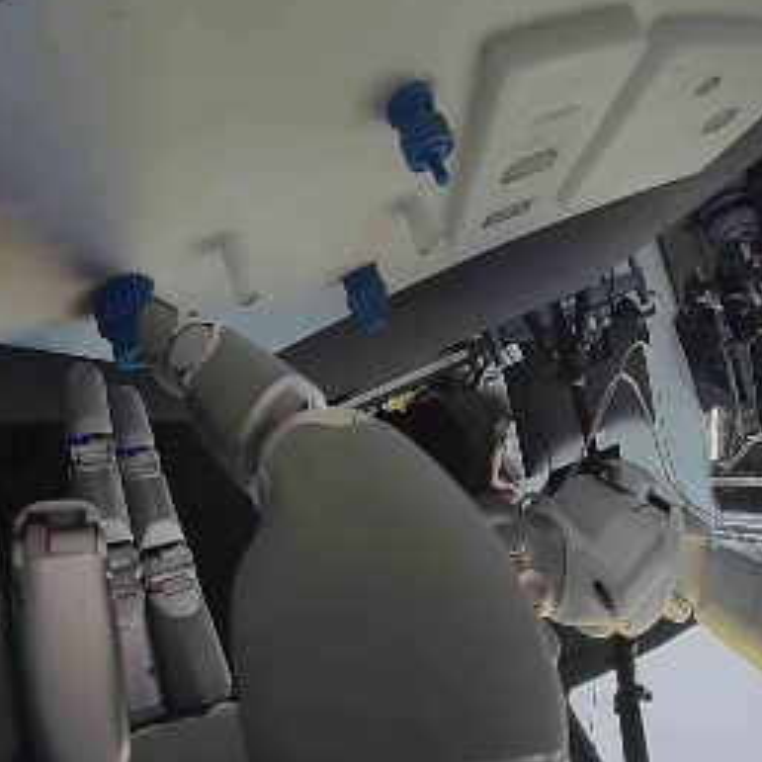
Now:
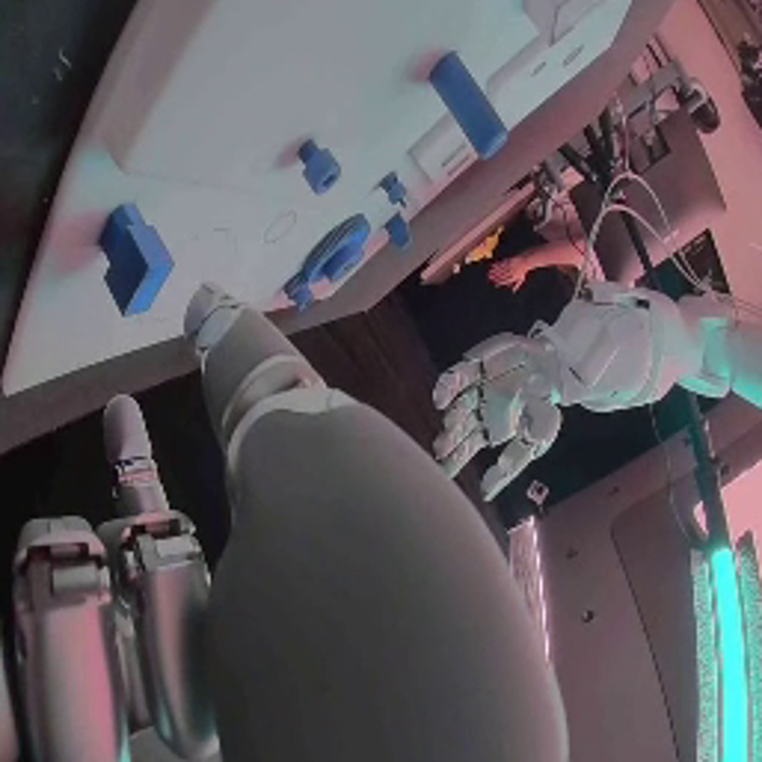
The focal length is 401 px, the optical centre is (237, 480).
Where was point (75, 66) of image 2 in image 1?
moved
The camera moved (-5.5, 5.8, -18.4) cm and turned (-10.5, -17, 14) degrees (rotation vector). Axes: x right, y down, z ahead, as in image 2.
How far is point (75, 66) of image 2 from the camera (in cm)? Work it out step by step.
Same point in image 1: it moved, so can't triangulate
Depth ≈ 7.1 cm
